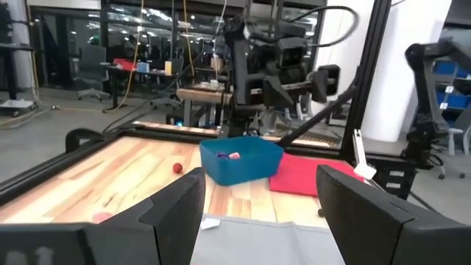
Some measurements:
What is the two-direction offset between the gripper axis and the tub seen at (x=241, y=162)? 0.1 inches to the left; 7.2 inches down
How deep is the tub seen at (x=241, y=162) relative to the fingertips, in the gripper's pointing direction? 15.0 inches
